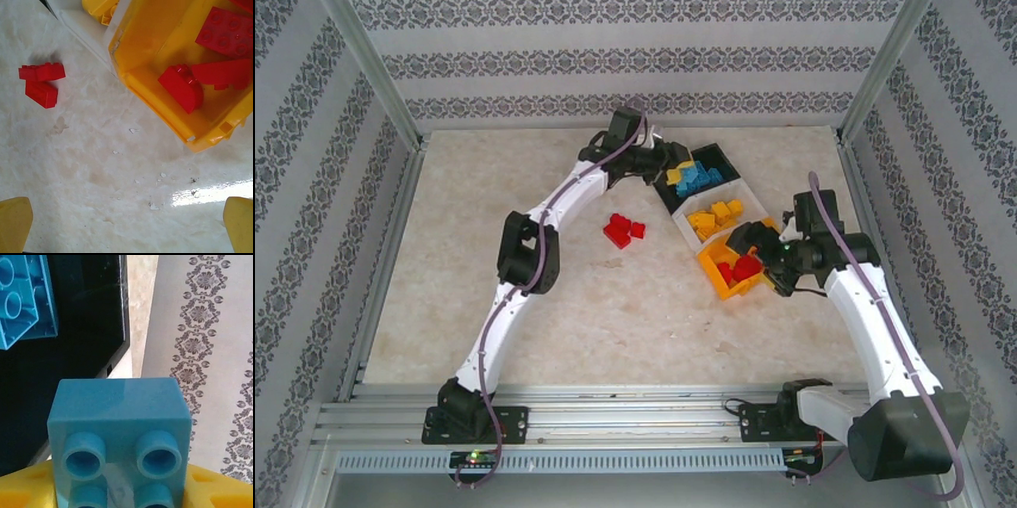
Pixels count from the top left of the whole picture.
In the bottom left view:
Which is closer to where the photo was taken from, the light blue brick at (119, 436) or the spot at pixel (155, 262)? The light blue brick at (119, 436).
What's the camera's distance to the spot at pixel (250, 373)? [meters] About 0.534 m.
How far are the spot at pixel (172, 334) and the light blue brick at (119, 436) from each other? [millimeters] About 518 mm.
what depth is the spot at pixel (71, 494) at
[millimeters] About 72 mm.
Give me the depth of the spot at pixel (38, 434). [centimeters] About 14.8 cm.
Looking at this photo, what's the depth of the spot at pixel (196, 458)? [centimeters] About 61.7 cm.
